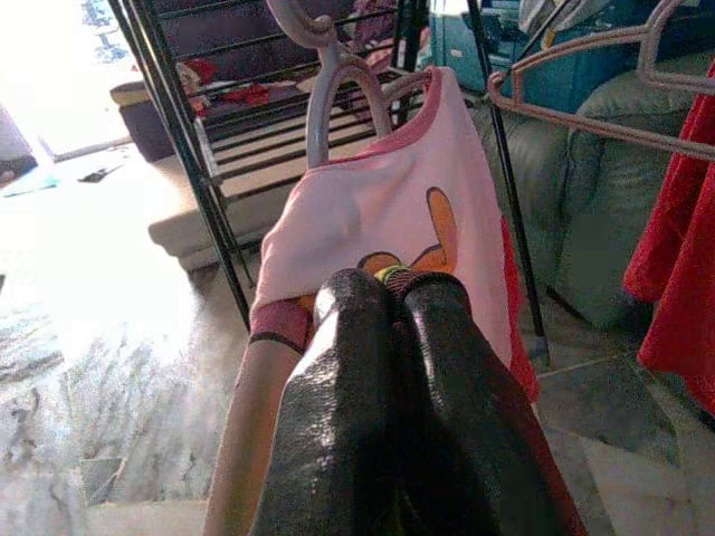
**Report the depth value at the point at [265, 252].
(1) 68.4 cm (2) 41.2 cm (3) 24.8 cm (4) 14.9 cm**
4

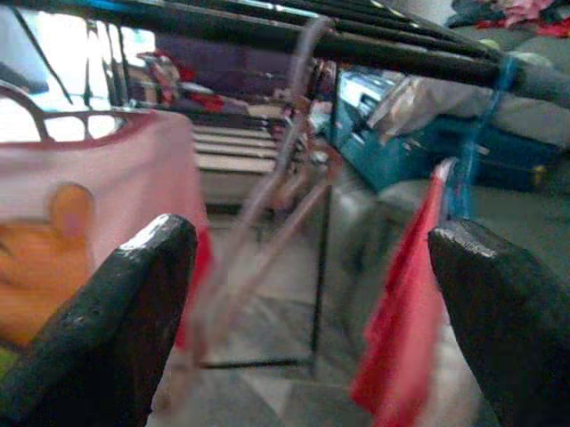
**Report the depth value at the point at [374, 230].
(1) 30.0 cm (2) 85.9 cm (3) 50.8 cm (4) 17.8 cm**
2

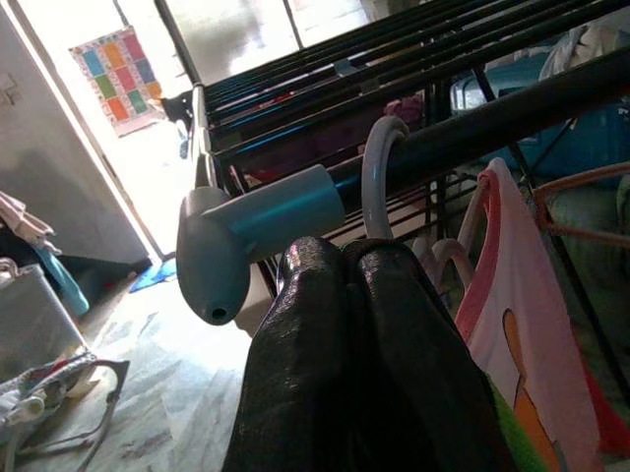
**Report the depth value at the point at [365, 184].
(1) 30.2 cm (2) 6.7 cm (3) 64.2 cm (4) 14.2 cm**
4

